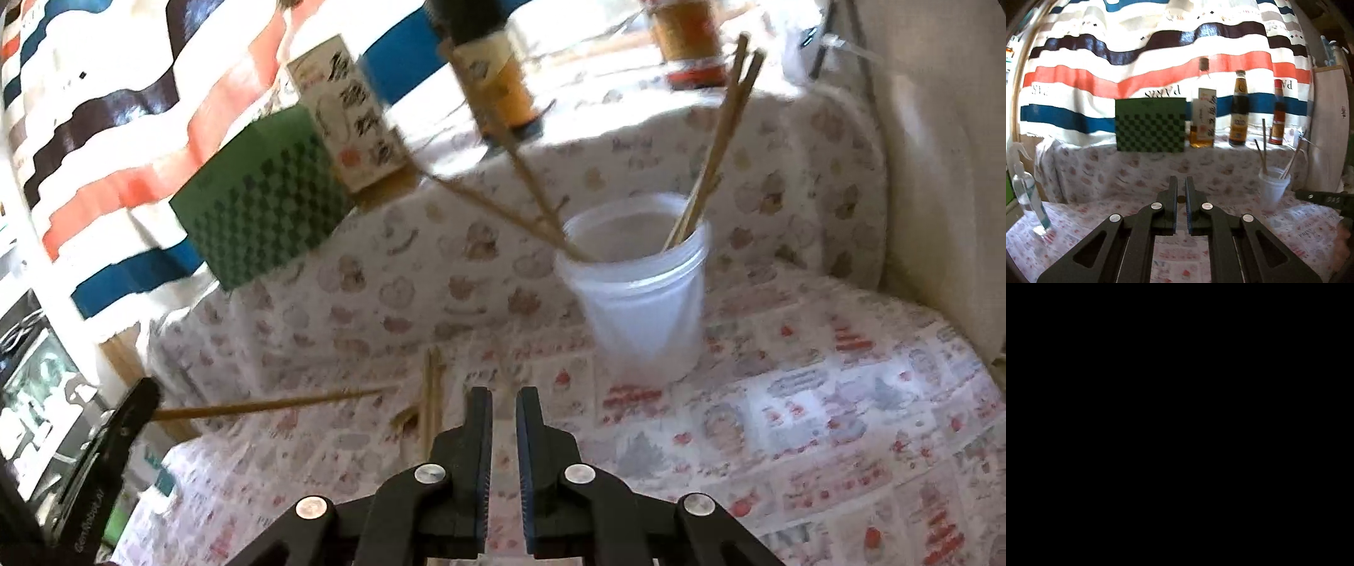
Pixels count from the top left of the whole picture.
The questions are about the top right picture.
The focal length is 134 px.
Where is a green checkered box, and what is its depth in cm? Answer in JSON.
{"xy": [1151, 125], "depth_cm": 30.7}
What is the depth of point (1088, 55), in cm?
27.2
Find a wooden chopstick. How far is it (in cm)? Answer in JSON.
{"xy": [1264, 145], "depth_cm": 28.1}
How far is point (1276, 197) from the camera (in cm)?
26.5
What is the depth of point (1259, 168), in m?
0.375
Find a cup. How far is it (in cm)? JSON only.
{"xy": [1273, 188], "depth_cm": 26.3}
